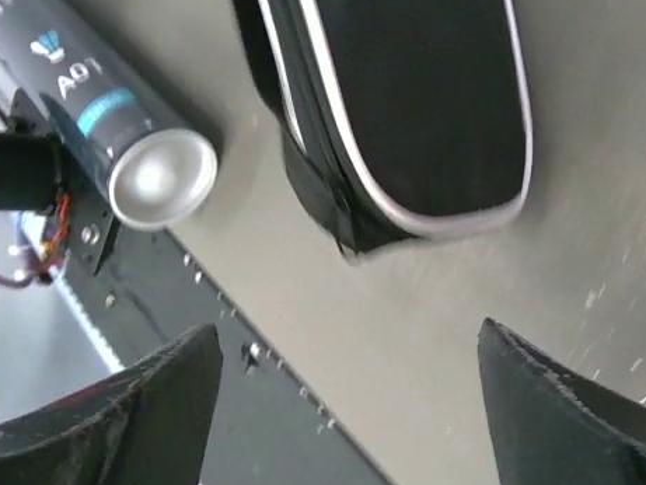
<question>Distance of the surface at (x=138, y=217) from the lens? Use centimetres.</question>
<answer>33.1</answer>
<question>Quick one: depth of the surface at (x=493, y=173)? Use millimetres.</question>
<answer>186</answer>
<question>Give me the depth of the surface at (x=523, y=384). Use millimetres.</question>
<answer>108</answer>
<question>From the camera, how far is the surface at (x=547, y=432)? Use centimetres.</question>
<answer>9.4</answer>
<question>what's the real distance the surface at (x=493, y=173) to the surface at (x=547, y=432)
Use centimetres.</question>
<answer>11.0</answer>
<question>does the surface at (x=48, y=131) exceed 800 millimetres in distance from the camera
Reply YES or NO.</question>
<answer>NO.</answer>
